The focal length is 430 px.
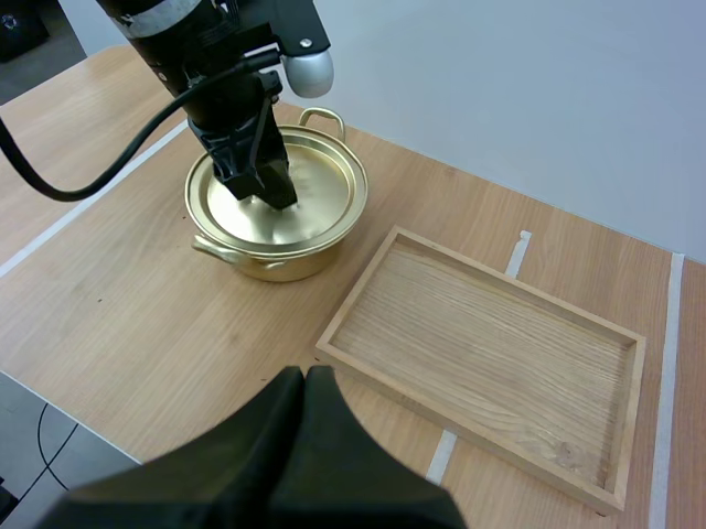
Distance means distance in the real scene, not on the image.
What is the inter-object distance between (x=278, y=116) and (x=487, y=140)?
27.5cm

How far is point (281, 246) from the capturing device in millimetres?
360

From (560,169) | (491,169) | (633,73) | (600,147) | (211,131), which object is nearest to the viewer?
(211,131)

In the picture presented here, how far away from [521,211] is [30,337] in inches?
20.34

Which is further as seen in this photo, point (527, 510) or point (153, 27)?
point (527, 510)

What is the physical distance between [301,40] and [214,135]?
8.8 cm

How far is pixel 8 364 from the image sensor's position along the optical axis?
0.361 m

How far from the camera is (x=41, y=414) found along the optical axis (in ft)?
3.229

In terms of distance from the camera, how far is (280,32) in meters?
0.255

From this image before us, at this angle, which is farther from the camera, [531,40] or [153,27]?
[531,40]

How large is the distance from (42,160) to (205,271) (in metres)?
0.265

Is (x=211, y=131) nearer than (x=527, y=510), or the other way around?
(x=211, y=131)

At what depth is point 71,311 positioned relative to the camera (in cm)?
39.2

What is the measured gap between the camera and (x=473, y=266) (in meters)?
0.422

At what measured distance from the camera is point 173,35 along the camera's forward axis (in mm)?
229

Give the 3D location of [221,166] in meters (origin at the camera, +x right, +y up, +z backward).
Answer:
(-0.098, 0.074, -0.310)

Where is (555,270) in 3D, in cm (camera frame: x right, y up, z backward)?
(21.3, -0.2, -45.5)

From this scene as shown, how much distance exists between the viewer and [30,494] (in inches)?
35.26

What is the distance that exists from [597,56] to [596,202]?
165mm

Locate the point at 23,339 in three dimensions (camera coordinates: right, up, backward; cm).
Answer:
(-29.3, -6.3, -37.4)

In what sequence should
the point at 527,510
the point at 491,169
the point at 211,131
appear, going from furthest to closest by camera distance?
1. the point at 491,169
2. the point at 527,510
3. the point at 211,131

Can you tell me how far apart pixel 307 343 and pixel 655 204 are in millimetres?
392

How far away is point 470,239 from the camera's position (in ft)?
1.550
